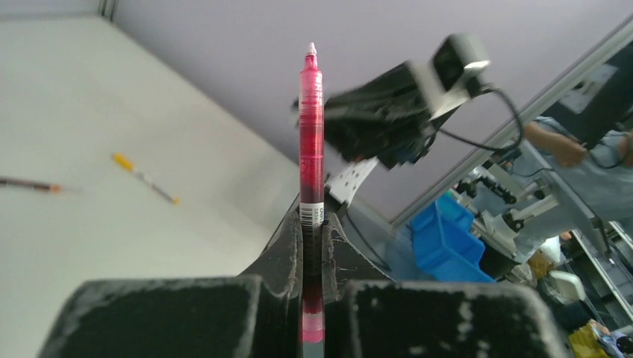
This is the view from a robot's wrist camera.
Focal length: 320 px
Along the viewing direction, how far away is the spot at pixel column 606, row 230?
Its depth is about 71.4 centimeters.

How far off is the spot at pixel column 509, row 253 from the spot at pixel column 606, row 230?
The distance is about 68.5 centimeters.

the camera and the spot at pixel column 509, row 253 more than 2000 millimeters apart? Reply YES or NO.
NO

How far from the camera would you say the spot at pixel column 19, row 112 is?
53.5 centimeters, roughly.

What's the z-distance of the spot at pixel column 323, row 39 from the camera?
78.6 centimeters.

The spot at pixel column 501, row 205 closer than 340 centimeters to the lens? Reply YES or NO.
YES

